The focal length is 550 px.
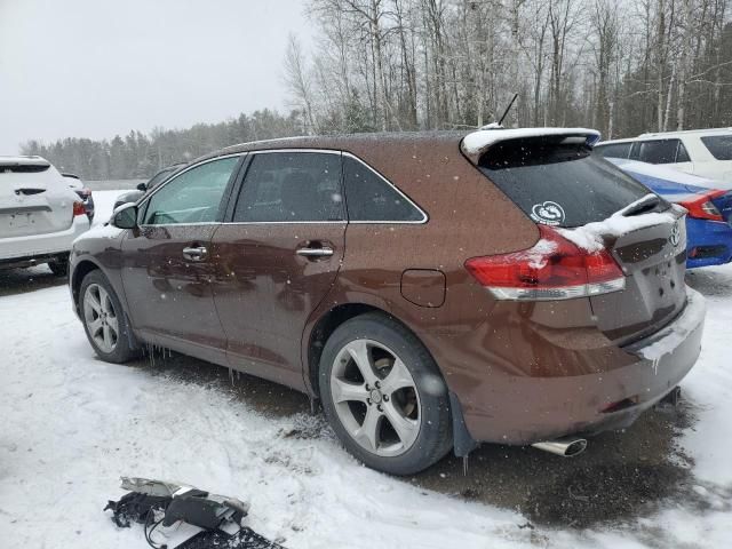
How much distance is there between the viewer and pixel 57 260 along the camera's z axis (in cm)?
780

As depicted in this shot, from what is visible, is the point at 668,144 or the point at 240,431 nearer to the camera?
the point at 240,431

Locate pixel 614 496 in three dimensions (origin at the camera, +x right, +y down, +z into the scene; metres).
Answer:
(1.12, 1.00, 2.46)

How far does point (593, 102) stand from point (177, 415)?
51.5 meters

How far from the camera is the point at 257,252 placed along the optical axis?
3104 millimetres

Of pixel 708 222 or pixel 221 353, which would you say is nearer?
pixel 221 353

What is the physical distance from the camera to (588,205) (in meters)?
2.39

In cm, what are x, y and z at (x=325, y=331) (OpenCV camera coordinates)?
(-22, 30, 292)

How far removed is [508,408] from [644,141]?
27.4 feet

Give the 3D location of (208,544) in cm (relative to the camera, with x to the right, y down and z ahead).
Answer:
(-66, 114, 232)

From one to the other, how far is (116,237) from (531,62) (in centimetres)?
2708

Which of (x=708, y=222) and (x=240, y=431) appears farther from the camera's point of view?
(x=708, y=222)

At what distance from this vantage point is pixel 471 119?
24828mm

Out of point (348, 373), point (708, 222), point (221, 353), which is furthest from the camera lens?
point (708, 222)

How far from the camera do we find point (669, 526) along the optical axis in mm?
2246

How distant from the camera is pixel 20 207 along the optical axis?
725cm

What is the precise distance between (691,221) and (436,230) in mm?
4044

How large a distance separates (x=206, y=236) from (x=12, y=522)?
1.78m

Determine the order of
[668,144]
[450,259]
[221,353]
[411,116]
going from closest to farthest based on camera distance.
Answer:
[450,259] → [221,353] → [668,144] → [411,116]

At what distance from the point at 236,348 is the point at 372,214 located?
1342mm

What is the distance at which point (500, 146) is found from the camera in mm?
2449

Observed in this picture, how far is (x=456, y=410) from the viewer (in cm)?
240

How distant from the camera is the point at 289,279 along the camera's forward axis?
2932 mm
